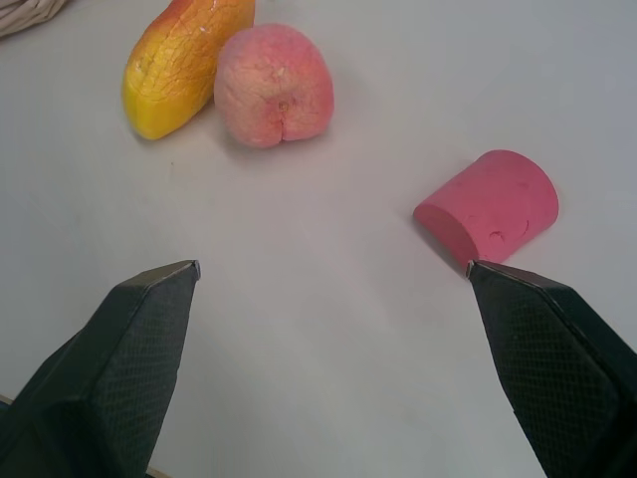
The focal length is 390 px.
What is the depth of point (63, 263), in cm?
22.5
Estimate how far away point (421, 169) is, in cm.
22.9
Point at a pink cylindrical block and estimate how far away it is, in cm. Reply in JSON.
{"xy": [489, 204], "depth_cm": 17.8}
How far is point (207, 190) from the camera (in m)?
0.236
